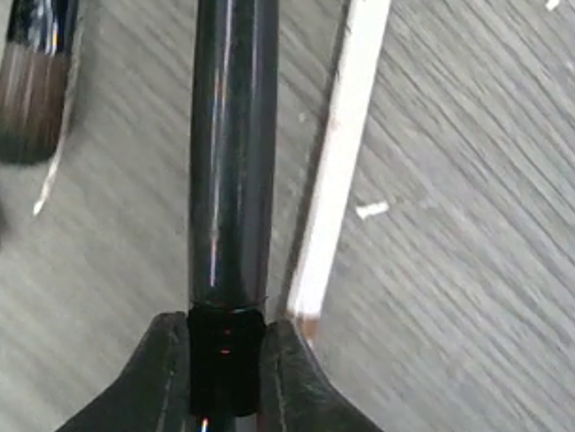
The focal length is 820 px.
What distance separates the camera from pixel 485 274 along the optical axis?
0.188 metres

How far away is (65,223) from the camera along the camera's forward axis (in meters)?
0.173

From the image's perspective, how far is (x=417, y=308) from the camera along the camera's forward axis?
0.615ft

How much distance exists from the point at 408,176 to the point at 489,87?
25 millimetres

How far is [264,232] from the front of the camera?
0.475 ft

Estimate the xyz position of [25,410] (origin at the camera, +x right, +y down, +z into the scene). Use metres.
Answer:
(-0.060, 0.044, 0.181)

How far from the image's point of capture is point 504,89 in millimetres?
179

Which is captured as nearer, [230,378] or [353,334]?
[230,378]

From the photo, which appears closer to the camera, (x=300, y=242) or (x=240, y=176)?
(x=240, y=176)

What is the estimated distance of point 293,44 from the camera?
0.171 metres

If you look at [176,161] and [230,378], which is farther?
[176,161]

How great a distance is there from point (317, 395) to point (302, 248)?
78 millimetres

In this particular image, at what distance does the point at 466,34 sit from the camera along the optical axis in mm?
175

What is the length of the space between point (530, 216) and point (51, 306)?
10.8cm

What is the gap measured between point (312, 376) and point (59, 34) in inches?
3.47

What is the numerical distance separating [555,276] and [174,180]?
0.293ft

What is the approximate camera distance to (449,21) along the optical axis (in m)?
0.174

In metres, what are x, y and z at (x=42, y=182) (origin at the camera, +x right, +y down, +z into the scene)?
(-0.052, -0.007, 0.171)

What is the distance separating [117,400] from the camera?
100mm

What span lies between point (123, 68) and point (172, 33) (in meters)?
0.013

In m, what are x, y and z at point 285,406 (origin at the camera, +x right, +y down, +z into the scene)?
(0.000, 0.023, 0.098)
